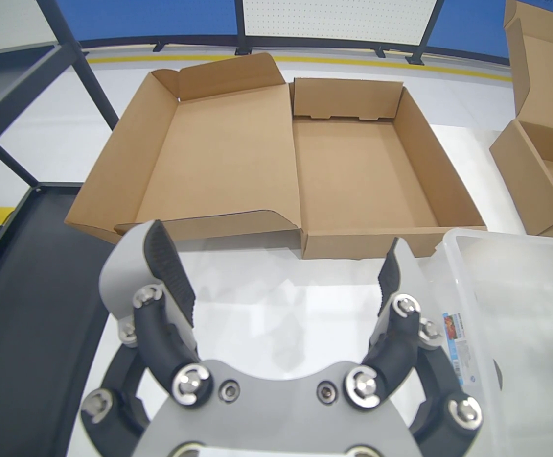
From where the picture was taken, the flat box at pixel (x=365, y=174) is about 0.386 m away.
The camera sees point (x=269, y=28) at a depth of 1.519 m.
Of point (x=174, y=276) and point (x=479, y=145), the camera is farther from point (x=479, y=145).
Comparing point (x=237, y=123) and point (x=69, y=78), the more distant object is point (x=69, y=78).
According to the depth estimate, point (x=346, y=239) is 0.261 m from the camera.
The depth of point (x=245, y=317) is 0.265 m.
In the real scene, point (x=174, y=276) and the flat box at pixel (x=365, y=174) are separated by 0.361 m, point to point.
